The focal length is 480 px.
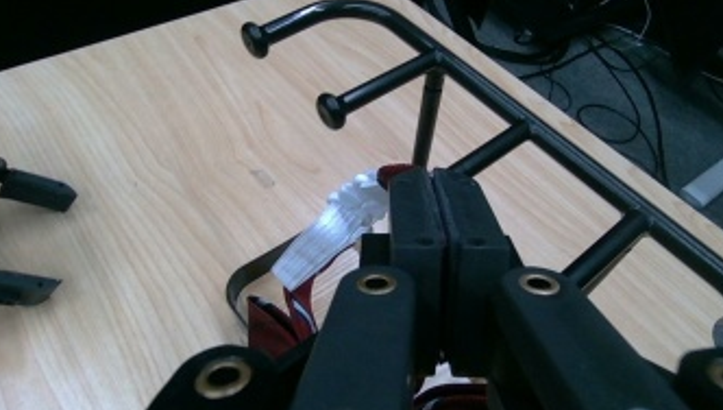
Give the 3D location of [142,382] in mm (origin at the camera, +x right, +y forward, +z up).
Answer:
(-125, 282, -102)

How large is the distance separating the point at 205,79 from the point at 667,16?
5.125ft

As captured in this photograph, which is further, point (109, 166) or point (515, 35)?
point (515, 35)

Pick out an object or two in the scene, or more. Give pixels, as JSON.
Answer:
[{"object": "pale clear clip", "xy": [334, 223]}]

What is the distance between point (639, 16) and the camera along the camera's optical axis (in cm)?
159.2

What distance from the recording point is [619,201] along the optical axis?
0.136 m

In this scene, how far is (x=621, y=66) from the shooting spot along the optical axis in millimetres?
1574

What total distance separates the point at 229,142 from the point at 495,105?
28.3 centimetres

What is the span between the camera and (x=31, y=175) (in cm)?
32.4

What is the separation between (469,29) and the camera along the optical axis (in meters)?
1.463

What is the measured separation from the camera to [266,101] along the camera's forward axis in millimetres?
429

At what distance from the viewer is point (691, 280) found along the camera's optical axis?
0.340 meters

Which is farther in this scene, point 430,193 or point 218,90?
point 218,90

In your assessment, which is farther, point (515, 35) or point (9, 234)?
point (515, 35)

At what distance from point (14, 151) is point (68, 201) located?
0.086 meters

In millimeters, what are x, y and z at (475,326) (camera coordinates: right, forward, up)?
(20, 81, -21)

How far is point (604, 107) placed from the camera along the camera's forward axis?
144.3cm

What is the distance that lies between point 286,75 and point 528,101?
236mm
